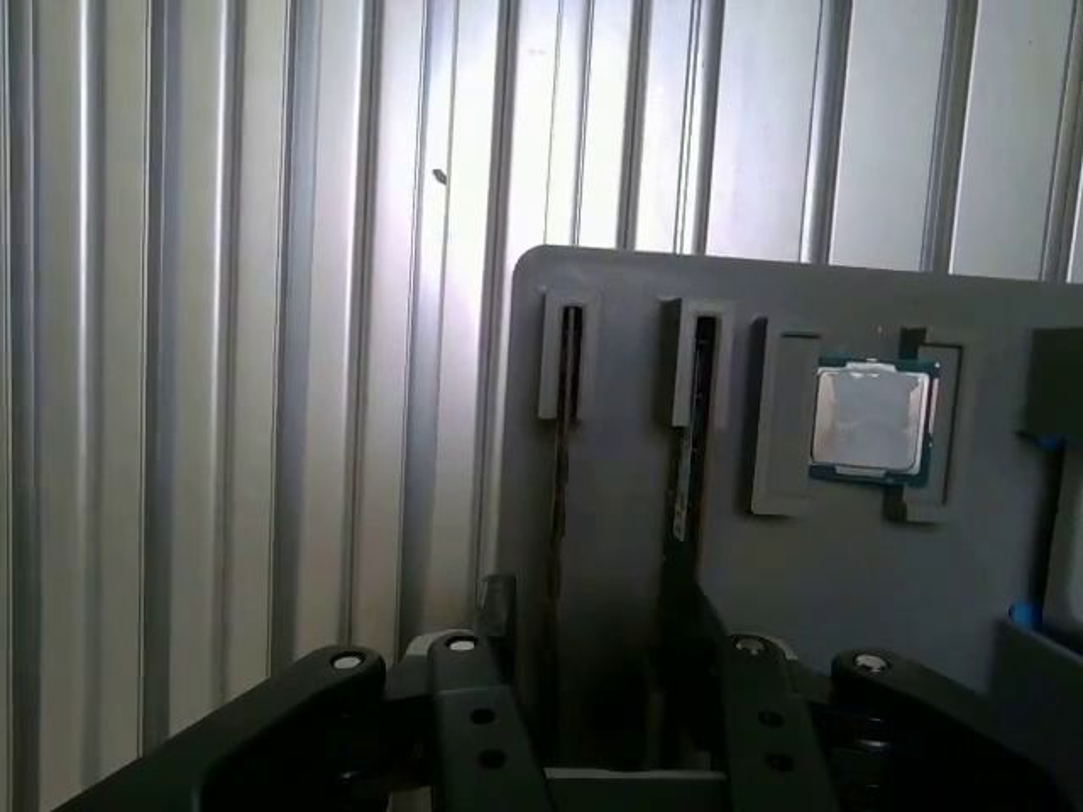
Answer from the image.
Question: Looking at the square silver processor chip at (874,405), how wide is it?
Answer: Approximately 3.2 centimeters.

